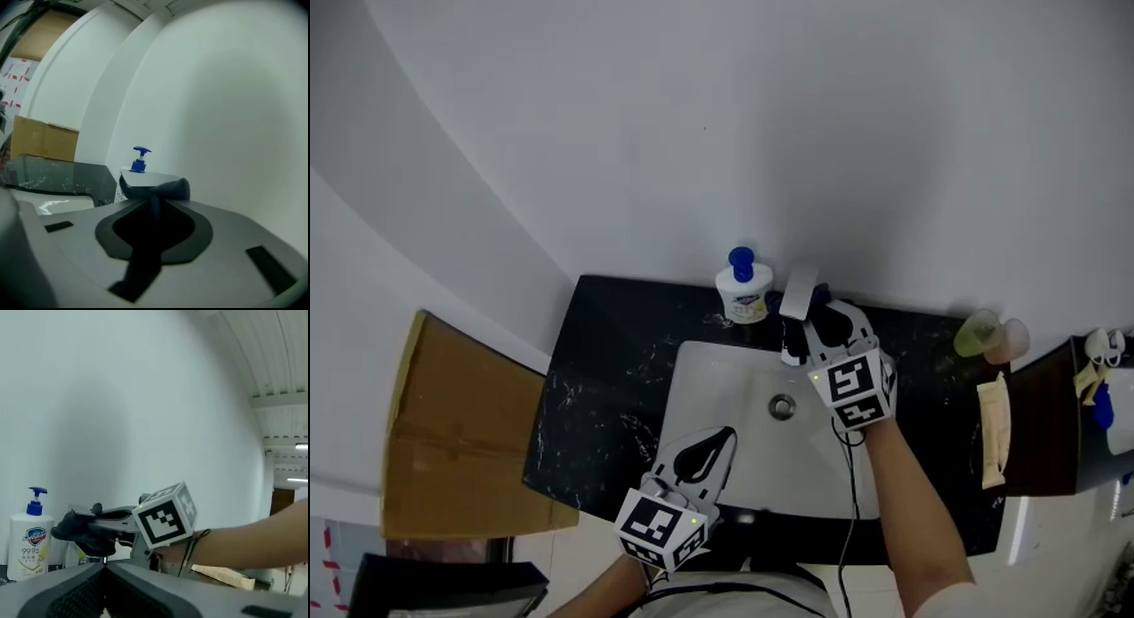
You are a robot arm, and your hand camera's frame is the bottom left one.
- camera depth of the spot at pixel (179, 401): 746 mm
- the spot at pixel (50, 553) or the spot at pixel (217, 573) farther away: The spot at pixel (217, 573)
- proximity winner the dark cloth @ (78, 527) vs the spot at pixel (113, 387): The dark cloth @ (78, 527)
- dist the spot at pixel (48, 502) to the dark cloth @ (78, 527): 124 mm
